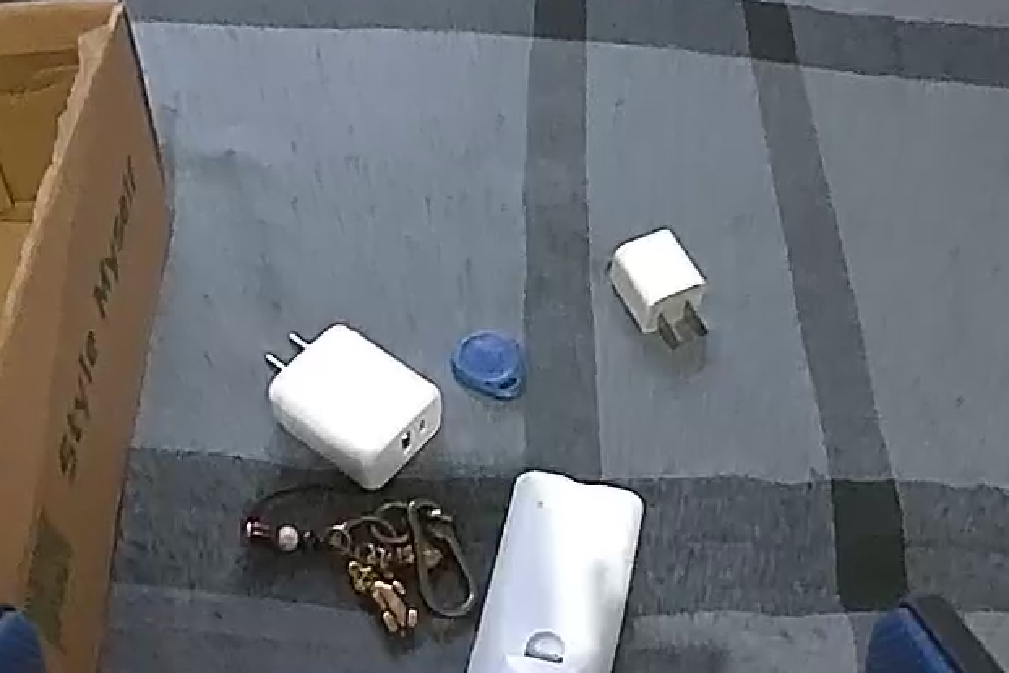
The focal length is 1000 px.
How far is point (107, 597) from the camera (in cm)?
32.2
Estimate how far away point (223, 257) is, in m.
0.410
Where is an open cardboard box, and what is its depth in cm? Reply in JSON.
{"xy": [94, 364], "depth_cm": 31.3}
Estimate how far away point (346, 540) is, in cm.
34.1
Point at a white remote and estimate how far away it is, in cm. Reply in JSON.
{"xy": [532, 672], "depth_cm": 30.4}
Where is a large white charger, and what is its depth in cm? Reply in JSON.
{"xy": [357, 404], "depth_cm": 35.2}
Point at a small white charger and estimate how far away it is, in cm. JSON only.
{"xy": [662, 291], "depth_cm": 38.8}
